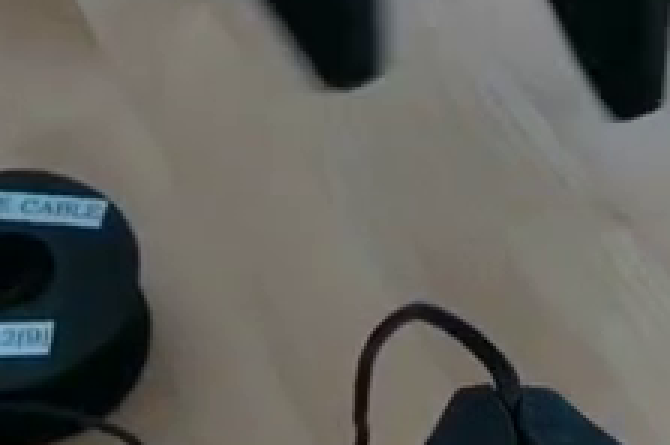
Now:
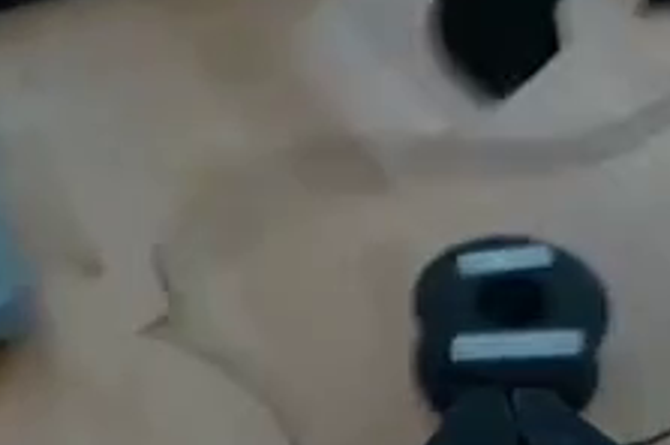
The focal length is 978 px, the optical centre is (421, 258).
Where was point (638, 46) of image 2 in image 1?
out of view
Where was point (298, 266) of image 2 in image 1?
out of view
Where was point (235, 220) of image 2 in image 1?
out of view
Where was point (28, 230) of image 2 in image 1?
out of view
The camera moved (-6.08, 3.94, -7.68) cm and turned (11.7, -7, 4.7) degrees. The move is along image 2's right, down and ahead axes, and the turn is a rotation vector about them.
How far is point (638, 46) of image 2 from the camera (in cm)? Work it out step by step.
Same point in image 1: out of view, so can't triangulate
Depth by eye: about 52.3 cm
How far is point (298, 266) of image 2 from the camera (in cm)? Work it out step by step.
Same point in image 1: out of view, so can't triangulate
Depth by eye: about 39.7 cm
